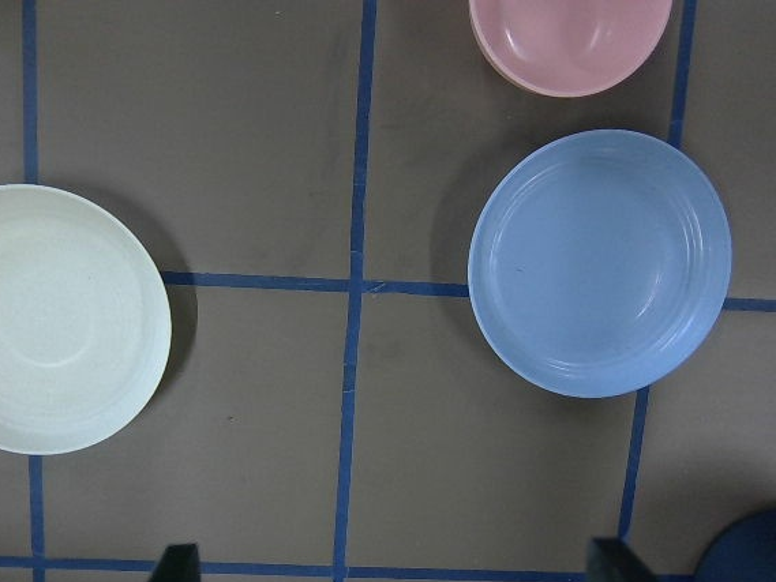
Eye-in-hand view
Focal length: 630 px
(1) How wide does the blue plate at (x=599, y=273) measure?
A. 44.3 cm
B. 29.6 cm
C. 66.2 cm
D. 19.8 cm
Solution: D
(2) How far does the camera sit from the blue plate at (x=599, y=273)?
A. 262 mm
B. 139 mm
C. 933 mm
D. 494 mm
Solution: D
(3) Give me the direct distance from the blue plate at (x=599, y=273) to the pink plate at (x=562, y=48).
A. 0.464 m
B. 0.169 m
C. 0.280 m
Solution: B
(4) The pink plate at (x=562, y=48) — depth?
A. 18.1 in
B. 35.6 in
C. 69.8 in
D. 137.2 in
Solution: A
